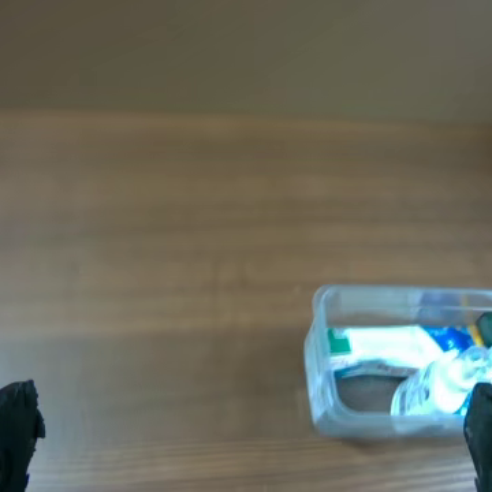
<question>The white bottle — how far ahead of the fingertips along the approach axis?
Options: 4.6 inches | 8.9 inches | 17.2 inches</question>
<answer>8.9 inches</answer>
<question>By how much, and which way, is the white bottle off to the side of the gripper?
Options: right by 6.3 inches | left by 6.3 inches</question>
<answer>right by 6.3 inches</answer>
